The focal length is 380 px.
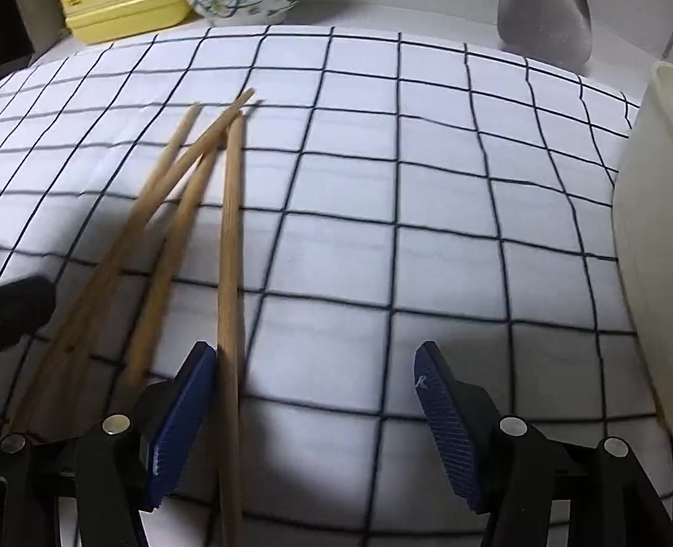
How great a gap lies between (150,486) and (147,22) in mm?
369

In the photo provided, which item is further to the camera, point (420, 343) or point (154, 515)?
point (420, 343)

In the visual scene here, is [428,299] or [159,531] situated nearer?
[159,531]

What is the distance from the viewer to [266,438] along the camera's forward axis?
0.109 metres

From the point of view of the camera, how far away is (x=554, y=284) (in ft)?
0.467

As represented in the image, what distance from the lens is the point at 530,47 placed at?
0.815ft

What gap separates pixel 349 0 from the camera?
301 millimetres

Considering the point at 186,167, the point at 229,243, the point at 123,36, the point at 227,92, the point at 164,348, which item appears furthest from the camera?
the point at 123,36

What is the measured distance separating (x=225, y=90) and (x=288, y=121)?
0.055m

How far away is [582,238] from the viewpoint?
0.156 m

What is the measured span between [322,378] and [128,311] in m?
0.078

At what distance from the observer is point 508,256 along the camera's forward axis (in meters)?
0.148

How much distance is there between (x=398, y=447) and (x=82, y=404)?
111 millimetres

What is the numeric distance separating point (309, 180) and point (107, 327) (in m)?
0.107

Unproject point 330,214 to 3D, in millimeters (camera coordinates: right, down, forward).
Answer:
(-2, -25, 156)

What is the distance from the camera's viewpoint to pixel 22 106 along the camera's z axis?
0.206 metres

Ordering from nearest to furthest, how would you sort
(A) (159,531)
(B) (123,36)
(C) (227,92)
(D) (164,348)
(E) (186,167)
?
(A) (159,531)
(D) (164,348)
(E) (186,167)
(C) (227,92)
(B) (123,36)

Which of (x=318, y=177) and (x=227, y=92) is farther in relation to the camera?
(x=227, y=92)

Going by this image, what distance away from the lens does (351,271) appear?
142 mm

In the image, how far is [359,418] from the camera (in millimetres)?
114

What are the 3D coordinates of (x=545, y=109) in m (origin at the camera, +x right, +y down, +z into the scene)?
(0.142, -0.108, 0.206)

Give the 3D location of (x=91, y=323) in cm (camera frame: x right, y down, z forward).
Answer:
(-9.5, 2.0, 12.4)

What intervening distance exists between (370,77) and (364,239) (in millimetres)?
123
